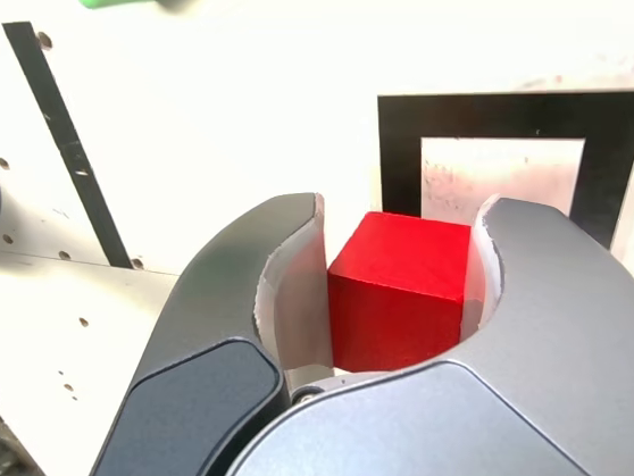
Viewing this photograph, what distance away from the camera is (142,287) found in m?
0.304

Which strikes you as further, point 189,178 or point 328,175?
point 189,178

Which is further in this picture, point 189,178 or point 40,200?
point 40,200

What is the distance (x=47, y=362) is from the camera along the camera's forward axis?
41.3cm

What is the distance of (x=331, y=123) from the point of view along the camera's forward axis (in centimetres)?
19.6

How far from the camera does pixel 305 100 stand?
0.638 feet

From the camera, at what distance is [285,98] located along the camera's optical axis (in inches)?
7.74

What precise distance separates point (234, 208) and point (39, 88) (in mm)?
124

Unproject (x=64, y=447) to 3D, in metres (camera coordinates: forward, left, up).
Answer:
(0.513, 0.292, -0.242)

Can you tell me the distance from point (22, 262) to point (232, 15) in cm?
26.6

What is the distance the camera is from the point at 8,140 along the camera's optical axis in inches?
10.61

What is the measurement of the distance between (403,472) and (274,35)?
175 mm

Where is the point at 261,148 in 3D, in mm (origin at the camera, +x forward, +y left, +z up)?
(214, 26, 43)

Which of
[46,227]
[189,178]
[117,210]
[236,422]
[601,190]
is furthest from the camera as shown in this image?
[46,227]

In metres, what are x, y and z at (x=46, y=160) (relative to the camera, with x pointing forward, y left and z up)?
(0.268, 0.163, 0.047)

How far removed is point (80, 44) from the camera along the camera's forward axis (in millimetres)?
217

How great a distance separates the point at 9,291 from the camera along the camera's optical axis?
0.366m

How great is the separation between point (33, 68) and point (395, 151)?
195 mm

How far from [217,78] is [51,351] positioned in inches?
12.74

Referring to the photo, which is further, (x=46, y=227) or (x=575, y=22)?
(x=46, y=227)

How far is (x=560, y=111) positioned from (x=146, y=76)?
0.603 feet

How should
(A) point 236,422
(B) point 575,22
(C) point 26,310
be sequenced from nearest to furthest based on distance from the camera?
1. (A) point 236,422
2. (B) point 575,22
3. (C) point 26,310

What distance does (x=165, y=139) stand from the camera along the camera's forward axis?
231 mm
